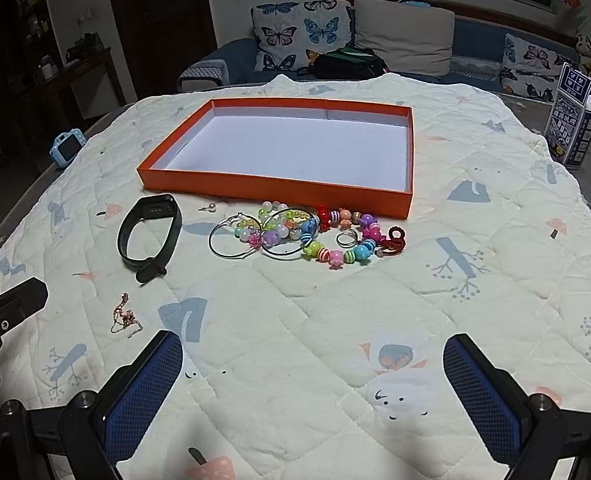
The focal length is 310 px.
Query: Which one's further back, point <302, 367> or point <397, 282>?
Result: Point <397, 282>.
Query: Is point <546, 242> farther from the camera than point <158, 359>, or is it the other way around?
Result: Point <546, 242>.
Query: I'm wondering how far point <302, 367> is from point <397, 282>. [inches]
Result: 3.7 inches.
